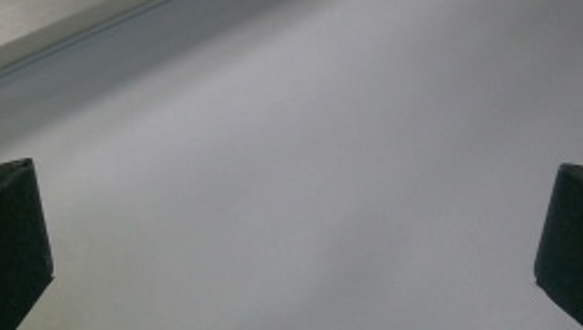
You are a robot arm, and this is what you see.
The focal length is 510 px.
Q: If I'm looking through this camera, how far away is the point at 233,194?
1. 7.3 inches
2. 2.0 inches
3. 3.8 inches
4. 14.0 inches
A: 1
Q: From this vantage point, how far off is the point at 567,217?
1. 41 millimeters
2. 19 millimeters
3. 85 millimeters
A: 3
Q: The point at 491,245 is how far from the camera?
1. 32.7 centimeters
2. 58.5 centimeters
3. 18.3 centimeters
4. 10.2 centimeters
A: 3
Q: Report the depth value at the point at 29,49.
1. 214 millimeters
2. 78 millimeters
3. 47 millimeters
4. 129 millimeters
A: 1
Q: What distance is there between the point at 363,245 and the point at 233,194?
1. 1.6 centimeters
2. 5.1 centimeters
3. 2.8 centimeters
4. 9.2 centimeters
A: 2
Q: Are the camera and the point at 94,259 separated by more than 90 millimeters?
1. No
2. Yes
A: 2
